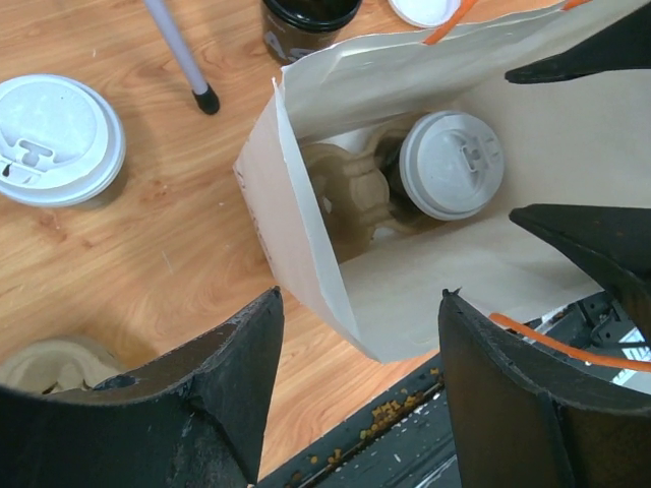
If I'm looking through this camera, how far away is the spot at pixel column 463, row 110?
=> 14.9 inches
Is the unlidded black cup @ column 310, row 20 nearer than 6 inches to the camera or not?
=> Nope
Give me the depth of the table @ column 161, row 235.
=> 16.0 inches
